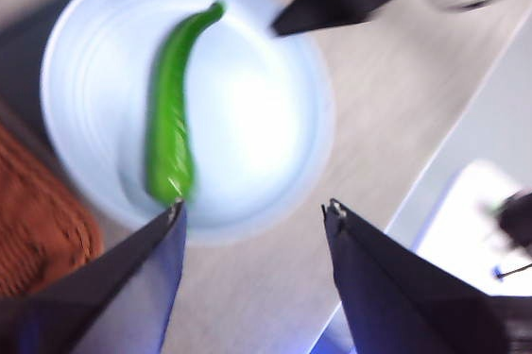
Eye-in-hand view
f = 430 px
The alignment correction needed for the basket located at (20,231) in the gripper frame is 185 mm left and 122 mm down.
